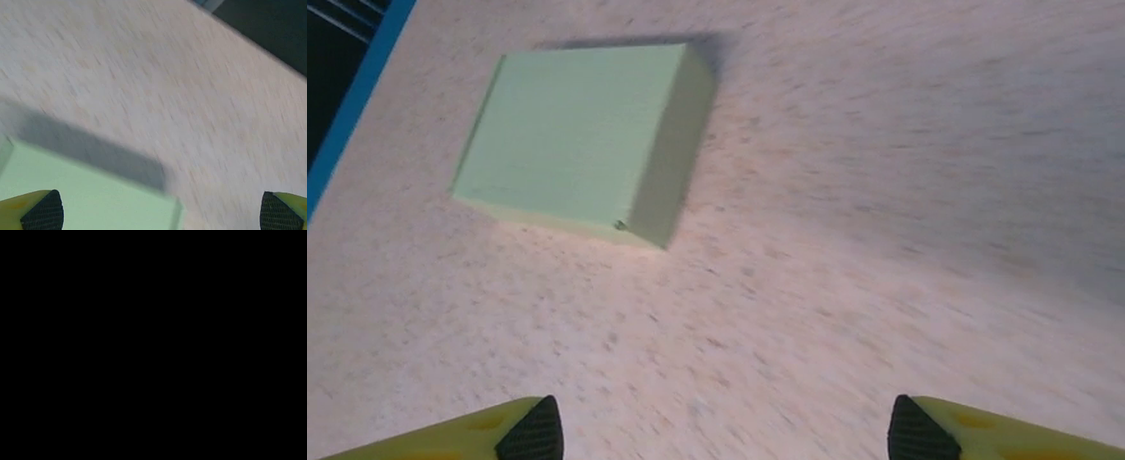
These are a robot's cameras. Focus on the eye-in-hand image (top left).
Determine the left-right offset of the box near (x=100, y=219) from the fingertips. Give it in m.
Left: 0.045 metres.
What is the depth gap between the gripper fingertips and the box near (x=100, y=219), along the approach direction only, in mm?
79 millimetres.
